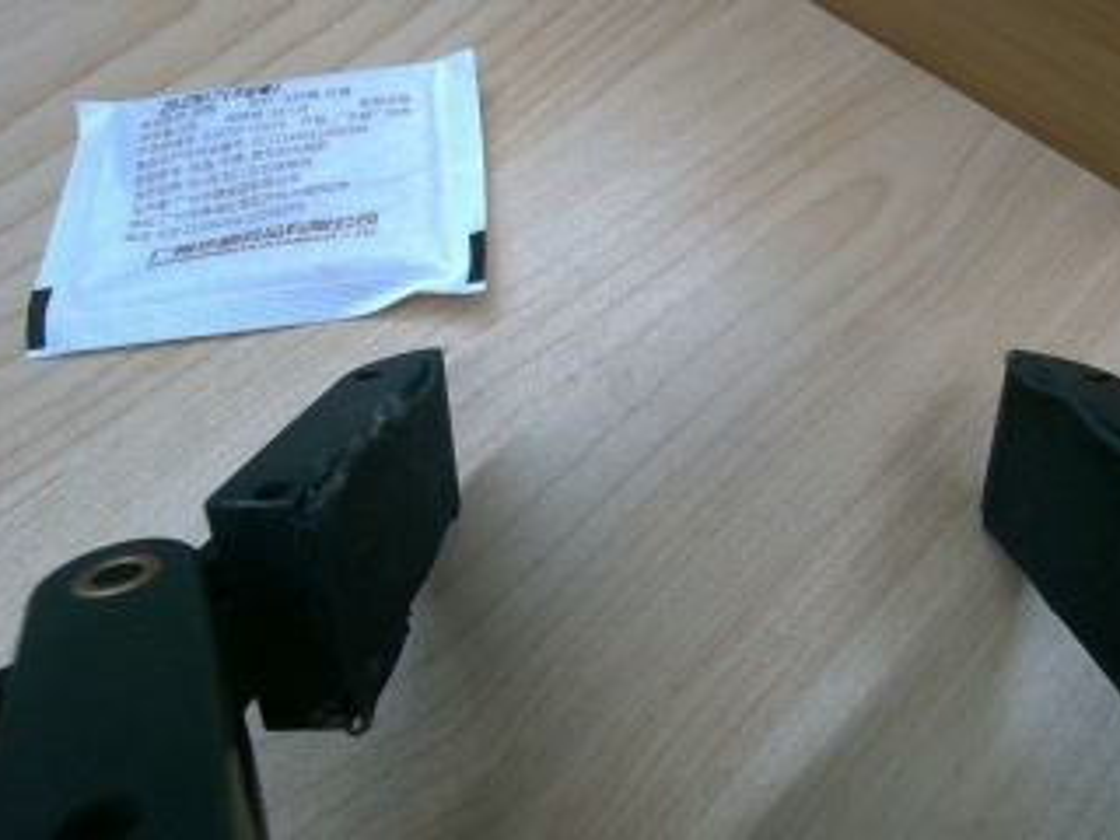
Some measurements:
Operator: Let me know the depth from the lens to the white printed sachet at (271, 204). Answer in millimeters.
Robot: 115 mm
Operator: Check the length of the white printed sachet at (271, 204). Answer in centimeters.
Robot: 6.6 cm
